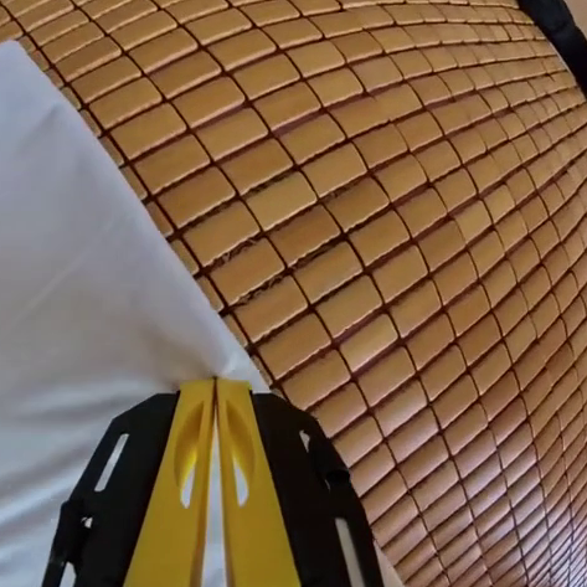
> Now determine: the spot at pixel (55, 349) or the spot at pixel (294, 319), which is farther from the camera?
the spot at pixel (294, 319)
> depth from camera for the spot at pixel (307, 293)
A rough figure will do.
~181 mm
> how far away is the spot at pixel (315, 98) from the spot at pixel (55, 349)
A rough figure will do.
~195 mm
